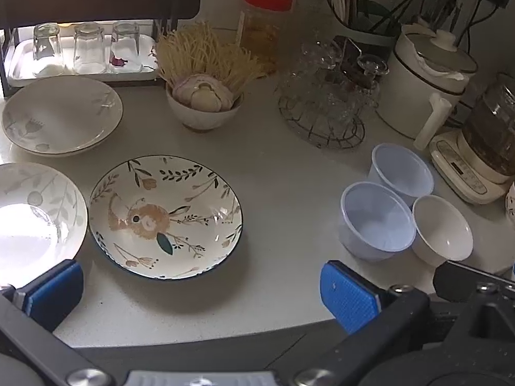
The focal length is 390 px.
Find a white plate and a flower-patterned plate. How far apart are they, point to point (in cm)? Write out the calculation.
White plate: at (15, 219), depth ≈ 44.3 cm
Flower-patterned plate: at (165, 217), depth ≈ 47.9 cm
Difference in the image plane ≈ 18.6 cm
Depth difference = 47.9 - 44.3 = 3.6 cm
Straight-line distance = √(difference in the image plane² + depth difference²) = √(18.6² + 3.6²) = 18.9 cm
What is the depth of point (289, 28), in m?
0.718
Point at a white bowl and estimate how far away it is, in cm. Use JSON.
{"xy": [377, 229], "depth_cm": 52.4}
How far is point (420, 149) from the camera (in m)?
0.655
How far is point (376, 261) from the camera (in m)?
0.479
